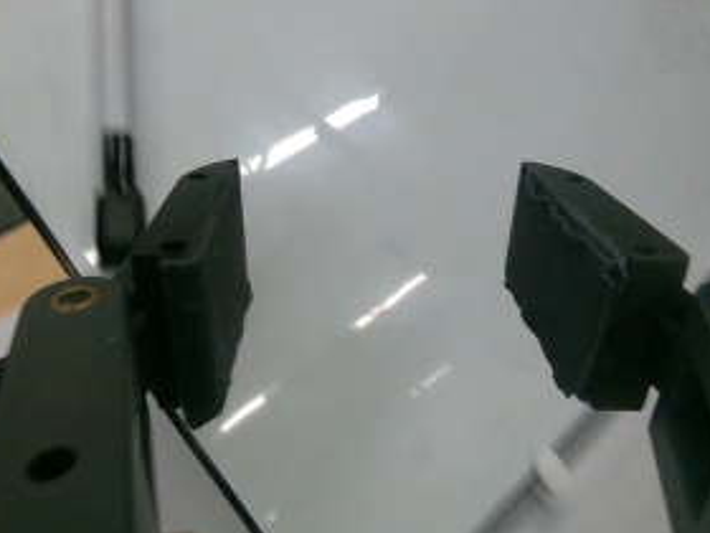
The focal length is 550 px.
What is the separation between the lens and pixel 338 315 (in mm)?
212

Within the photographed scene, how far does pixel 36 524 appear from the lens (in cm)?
4.7

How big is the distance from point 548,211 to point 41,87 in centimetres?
16.7

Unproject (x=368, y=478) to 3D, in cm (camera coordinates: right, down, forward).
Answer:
(0.5, 8.1, 21.0)

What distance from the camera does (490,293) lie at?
242mm

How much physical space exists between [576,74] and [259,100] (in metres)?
0.167

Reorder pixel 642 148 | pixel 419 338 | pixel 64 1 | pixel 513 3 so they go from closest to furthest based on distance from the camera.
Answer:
pixel 64 1, pixel 419 338, pixel 513 3, pixel 642 148

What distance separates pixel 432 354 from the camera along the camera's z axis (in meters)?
0.227

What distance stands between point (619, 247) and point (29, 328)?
0.083m

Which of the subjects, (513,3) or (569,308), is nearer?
(569,308)

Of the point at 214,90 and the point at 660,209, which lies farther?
the point at 660,209

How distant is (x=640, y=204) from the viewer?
28.6cm

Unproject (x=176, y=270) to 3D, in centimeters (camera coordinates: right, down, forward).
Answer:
(-2.6, 0.1, 7.9)

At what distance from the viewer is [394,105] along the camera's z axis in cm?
23.2

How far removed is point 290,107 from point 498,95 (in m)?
0.103

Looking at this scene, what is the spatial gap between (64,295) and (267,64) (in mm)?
157

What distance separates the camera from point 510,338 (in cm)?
24.4

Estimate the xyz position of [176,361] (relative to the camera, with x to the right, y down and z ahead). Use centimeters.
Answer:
(-2.7, 1.5, 8.4)

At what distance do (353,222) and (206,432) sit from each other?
0.095 metres

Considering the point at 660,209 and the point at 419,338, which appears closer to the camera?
the point at 419,338

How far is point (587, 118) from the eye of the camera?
27.7 centimetres

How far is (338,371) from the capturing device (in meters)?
0.210

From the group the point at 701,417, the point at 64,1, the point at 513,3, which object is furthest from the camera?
the point at 513,3
